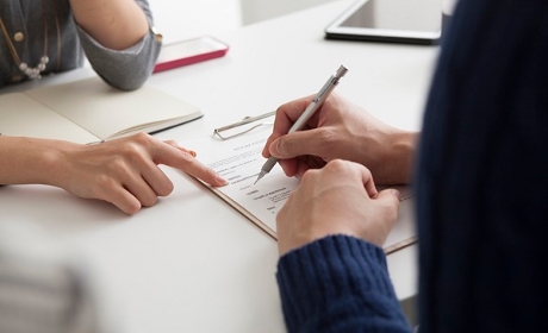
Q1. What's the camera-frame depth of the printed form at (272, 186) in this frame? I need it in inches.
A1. ~44.9 inches

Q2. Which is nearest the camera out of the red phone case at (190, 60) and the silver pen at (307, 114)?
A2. the silver pen

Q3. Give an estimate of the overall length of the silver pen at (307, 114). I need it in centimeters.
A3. ~13.6 centimeters

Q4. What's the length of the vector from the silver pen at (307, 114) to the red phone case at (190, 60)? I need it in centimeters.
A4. ~36.1 centimeters

